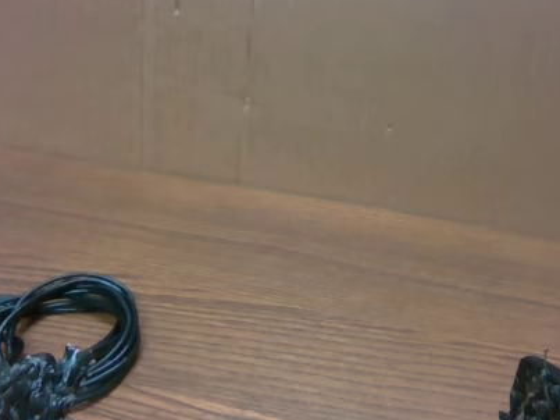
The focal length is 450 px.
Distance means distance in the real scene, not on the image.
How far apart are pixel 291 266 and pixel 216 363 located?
0.154 metres

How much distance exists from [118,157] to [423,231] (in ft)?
1.469

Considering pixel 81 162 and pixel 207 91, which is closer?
pixel 207 91

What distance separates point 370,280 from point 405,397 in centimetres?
14.8

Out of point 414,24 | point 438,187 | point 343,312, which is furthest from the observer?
point 438,187

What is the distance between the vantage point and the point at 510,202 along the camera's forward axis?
23.18 inches

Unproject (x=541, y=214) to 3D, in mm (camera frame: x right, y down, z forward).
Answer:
(349, 6, 587)

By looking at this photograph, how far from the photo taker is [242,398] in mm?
313

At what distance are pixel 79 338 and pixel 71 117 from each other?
42.2 centimetres

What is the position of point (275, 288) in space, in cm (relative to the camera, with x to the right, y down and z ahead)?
(-0.4, 7.5, 43.2)

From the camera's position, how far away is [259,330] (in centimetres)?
37.6

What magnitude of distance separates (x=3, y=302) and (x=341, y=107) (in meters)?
0.427

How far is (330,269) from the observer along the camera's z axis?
471mm

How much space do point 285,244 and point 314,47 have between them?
0.250 metres

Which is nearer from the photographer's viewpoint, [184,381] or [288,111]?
[184,381]

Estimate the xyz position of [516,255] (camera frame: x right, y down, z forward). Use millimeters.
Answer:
(289, 55, 539)

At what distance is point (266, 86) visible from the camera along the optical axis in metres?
0.595

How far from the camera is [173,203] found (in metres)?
0.578

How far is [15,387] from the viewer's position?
0.255 ft

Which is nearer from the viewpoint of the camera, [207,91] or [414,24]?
[414,24]

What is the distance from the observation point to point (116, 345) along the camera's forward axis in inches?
13.15

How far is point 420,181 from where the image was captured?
0.603 m

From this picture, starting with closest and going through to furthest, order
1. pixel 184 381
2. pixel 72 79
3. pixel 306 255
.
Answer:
1. pixel 184 381
2. pixel 306 255
3. pixel 72 79
